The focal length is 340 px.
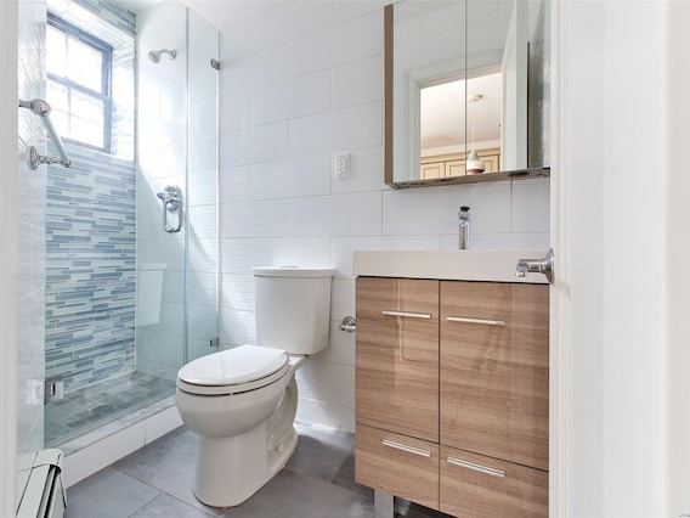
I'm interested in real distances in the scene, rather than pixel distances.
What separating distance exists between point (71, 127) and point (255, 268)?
136 cm

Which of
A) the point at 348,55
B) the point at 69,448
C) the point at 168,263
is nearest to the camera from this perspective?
the point at 69,448

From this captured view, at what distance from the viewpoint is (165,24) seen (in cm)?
198

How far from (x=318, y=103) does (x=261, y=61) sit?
1.55 ft

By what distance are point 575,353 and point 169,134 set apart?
7.30 ft

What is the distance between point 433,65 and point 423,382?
127cm

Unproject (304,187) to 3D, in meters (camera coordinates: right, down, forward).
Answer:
(-0.21, -0.36, 1.73)

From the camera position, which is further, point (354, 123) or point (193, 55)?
point (193, 55)

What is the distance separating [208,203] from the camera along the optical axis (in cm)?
198

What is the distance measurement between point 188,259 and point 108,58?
1.37 meters

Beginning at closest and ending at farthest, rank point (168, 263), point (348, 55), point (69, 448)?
point (69, 448)
point (348, 55)
point (168, 263)

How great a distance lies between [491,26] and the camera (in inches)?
53.4

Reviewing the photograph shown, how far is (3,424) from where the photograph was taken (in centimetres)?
37

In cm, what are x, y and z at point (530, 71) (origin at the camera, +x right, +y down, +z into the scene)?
(70, -71, 131)

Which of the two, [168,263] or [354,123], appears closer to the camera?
[354,123]

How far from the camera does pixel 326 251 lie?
1.68 meters

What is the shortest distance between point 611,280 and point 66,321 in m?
2.22

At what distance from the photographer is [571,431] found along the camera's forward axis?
1.50 feet

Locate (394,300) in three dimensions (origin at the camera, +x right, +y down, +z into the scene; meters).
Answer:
(0.15, 0.13, 1.05)

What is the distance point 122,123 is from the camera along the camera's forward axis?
6.78ft

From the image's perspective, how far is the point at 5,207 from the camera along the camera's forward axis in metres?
0.37

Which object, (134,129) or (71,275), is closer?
(71,275)

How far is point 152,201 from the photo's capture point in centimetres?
203
